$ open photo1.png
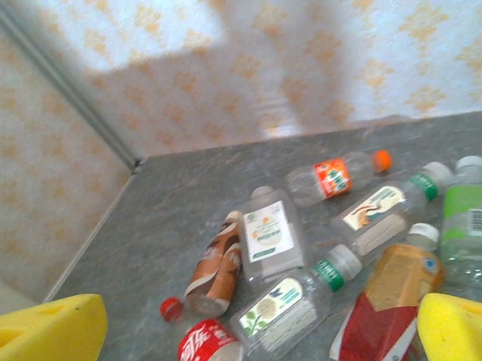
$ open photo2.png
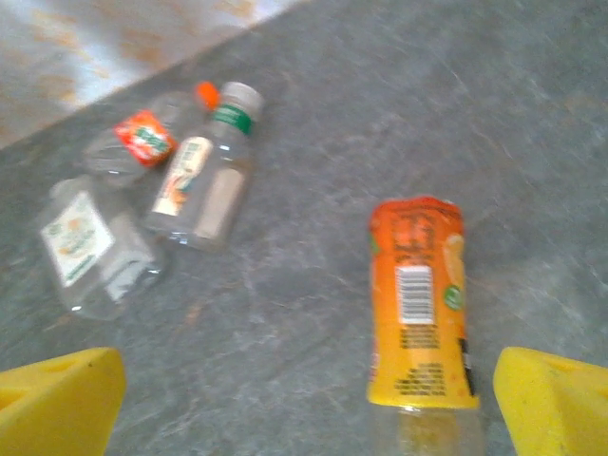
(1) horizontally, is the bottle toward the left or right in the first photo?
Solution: right
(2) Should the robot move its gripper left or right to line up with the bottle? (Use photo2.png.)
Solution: left
